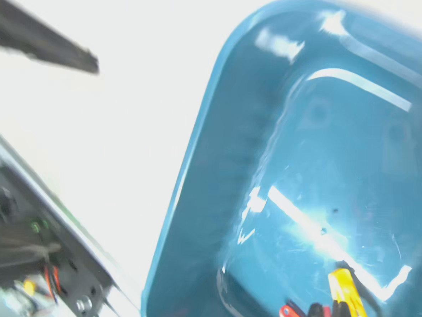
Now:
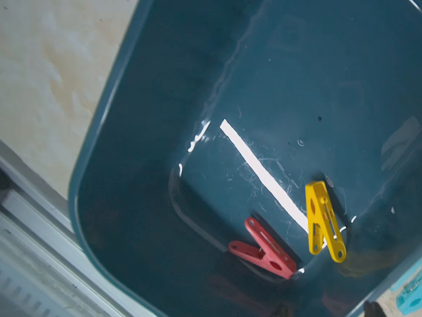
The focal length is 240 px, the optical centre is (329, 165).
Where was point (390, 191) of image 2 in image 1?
[414, 275]
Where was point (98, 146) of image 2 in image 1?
[159, 267]
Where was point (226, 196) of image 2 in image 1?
[263, 285]
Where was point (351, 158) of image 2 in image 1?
[370, 244]
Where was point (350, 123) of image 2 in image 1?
[363, 211]
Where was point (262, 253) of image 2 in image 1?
out of view
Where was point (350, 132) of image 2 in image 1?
[364, 220]
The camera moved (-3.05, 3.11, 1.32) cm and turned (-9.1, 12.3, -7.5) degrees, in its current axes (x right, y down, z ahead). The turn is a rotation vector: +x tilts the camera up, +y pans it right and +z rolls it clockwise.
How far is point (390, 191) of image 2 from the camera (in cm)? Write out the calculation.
Match in image 1: (414, 275)
Lens distortion: small, but non-square pixels can throw off triangulation
Estimated depth ≈ 17.3 cm
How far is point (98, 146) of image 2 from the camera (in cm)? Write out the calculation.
Match in image 1: (159, 267)
Lens distortion: small, but non-square pixels can throw off triangulation
Estimated depth ≈ 12.6 cm
